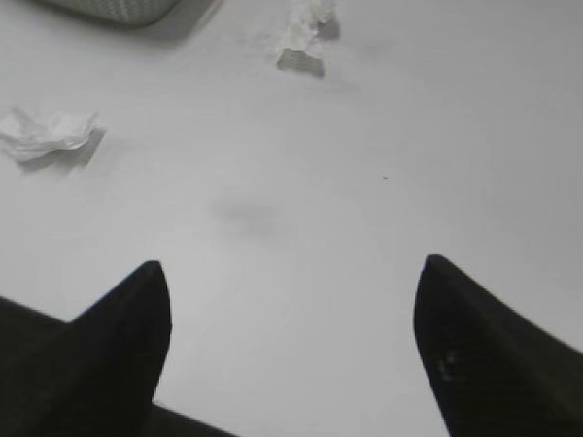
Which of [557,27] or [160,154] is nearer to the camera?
[160,154]

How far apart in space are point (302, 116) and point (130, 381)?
0.34 m

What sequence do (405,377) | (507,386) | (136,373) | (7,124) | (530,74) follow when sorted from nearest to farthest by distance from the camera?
1. (507,386)
2. (136,373)
3. (405,377)
4. (7,124)
5. (530,74)

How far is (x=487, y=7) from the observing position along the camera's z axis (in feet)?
1.63

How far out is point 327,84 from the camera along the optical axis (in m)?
0.43

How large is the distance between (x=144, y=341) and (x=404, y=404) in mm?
242

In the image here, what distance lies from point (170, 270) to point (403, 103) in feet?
0.82

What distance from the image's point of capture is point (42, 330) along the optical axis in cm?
31.3

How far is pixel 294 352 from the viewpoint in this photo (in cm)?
31.5

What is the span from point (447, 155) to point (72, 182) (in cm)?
30.1

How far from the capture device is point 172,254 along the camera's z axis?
34.2 cm

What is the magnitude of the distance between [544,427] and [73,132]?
0.38 metres

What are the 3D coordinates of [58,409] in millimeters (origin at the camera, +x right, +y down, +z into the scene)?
(-32, 26, 69)

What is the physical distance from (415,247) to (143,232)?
200 mm

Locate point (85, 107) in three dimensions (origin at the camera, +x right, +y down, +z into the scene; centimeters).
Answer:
(-17.2, -9.3, 40.1)

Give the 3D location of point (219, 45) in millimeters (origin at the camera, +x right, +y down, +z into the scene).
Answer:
(-68, -164, 446)

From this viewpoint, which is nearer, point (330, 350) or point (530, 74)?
point (330, 350)

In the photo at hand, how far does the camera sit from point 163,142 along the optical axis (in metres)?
0.39

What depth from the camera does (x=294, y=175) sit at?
0.38 metres

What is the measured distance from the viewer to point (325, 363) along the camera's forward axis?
0.31 metres

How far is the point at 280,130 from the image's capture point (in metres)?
0.40

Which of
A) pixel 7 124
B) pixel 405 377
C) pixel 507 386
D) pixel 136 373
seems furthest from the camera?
pixel 7 124

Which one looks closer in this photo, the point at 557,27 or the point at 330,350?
the point at 330,350
